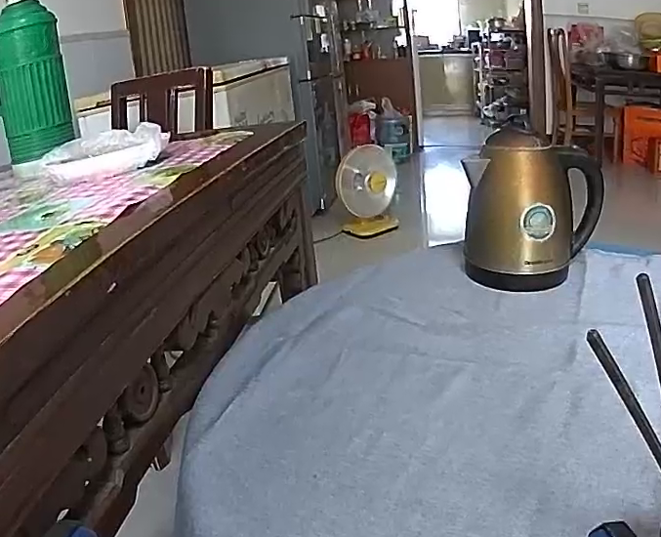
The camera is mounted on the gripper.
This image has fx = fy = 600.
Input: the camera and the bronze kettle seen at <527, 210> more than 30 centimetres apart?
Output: yep
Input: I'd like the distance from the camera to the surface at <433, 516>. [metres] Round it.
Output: 0.42 metres
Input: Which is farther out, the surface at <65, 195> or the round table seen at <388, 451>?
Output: the surface at <65, 195>
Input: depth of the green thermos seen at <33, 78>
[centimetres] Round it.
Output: 87 centimetres
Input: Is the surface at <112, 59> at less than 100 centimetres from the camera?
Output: nope
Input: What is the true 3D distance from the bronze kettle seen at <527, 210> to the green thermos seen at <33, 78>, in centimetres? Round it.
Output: 79 centimetres
